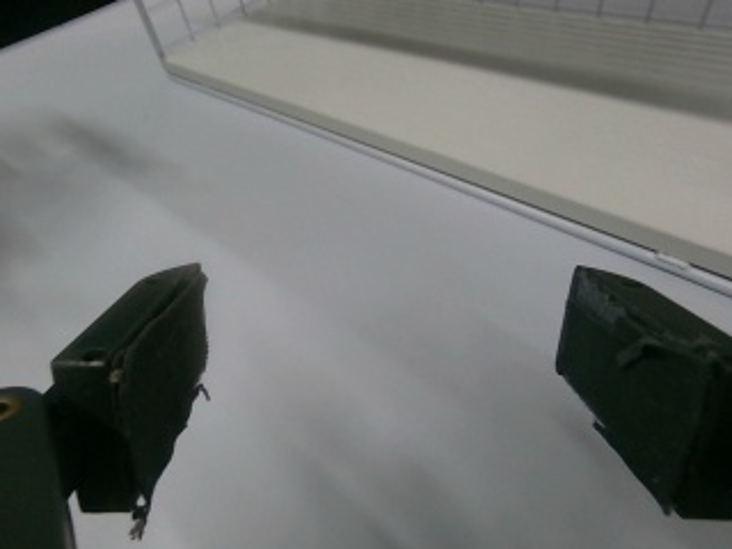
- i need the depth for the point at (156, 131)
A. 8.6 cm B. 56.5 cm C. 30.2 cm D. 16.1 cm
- C.
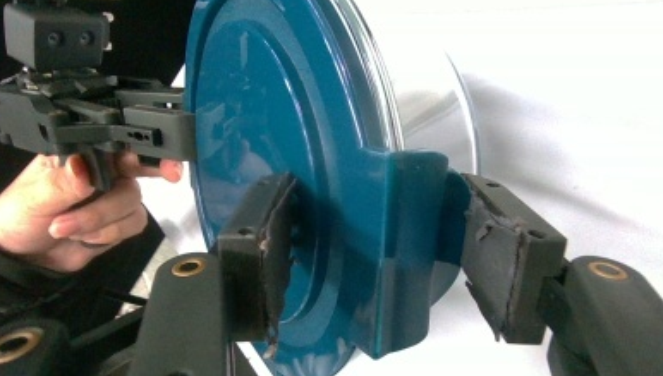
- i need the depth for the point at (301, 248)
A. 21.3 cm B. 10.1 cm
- B.
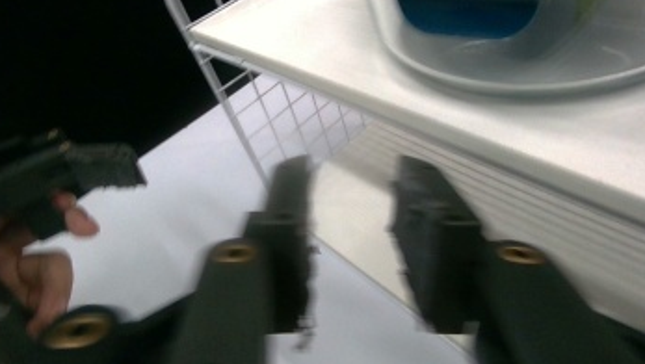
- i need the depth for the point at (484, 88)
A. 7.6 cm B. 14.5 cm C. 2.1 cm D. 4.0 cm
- B.
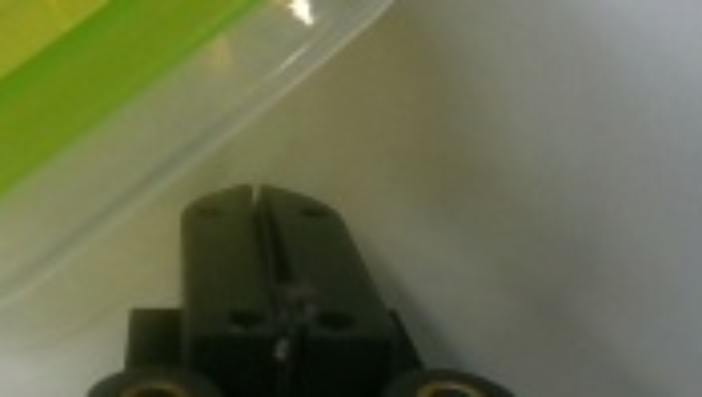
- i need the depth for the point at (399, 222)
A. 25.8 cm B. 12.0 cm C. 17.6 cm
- B.
